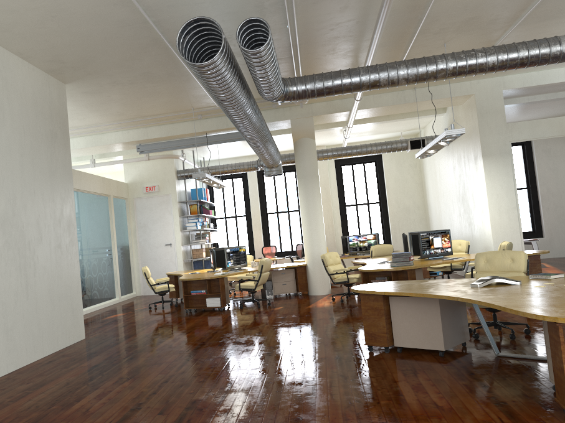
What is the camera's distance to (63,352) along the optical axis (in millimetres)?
7812

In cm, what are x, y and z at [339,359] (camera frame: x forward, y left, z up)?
(650, -63, -168)

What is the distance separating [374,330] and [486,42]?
604 cm

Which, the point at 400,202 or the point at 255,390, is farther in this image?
the point at 400,202

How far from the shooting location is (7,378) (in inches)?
247

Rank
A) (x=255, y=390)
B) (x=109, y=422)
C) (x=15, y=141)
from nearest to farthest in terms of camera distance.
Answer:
(x=109, y=422), (x=255, y=390), (x=15, y=141)

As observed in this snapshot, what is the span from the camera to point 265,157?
13.1 metres

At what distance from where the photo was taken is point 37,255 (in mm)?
7615

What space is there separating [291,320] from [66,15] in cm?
603

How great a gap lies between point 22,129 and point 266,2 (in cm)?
384

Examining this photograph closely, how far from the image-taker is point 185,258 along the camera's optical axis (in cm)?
1688

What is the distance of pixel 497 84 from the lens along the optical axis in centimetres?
1291

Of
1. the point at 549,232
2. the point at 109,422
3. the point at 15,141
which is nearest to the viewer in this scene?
the point at 109,422

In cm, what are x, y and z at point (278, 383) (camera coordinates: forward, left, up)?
(555, 5, -171)

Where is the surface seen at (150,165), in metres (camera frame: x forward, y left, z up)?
(16.60, 4.03, 1.41)

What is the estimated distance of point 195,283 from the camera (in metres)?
11.8

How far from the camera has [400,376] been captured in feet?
18.5

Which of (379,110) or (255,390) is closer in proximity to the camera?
(255,390)

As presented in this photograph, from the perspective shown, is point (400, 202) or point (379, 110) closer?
point (379, 110)

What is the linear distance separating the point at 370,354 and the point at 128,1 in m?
5.06

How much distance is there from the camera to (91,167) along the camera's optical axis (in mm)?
15880

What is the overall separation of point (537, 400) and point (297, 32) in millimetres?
5659

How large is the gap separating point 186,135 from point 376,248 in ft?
18.0
